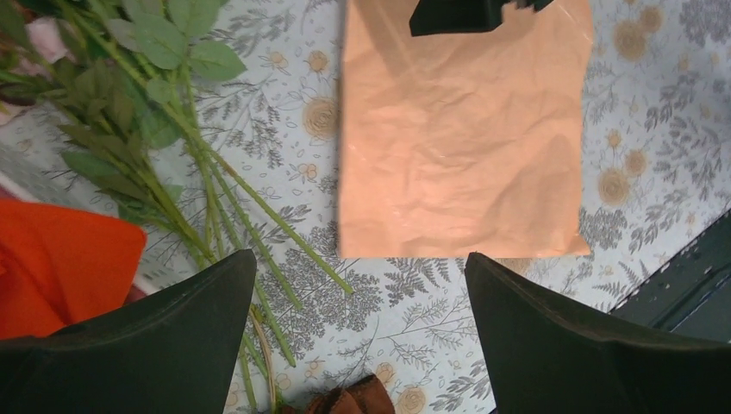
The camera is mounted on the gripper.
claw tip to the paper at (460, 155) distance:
255 mm
